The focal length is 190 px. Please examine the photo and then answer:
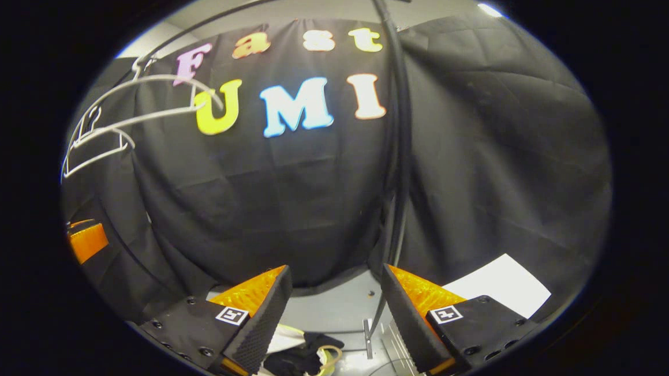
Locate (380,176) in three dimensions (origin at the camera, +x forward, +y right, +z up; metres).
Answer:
(0.964, 0.247, 0.072)

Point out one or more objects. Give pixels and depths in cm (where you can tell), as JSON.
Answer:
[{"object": "black upright rack pole", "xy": [402, 153]}, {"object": "grey floor", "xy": [335, 311], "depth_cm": 84.8}, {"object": "black clothes", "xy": [300, 357]}, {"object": "bright white panel", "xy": [499, 285]}]

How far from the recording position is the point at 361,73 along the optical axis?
79.9 centimetres

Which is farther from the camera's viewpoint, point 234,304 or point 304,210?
point 304,210

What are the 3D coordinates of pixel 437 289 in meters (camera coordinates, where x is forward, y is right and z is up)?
(0.089, 0.067, -0.075)

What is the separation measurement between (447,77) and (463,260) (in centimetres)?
98.3

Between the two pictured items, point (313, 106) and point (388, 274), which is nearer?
point (388, 274)

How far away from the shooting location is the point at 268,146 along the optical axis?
2.836ft

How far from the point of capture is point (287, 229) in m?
0.95

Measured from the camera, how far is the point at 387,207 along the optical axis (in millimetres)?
1060

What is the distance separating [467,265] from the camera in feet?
2.14

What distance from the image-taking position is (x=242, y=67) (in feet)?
2.33

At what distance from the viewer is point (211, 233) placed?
0.81 m

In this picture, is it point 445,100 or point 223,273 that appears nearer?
point 445,100

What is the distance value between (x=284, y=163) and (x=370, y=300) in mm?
1036

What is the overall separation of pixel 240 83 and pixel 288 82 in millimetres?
268

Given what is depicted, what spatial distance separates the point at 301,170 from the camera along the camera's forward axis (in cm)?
90.7

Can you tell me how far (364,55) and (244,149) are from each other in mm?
885
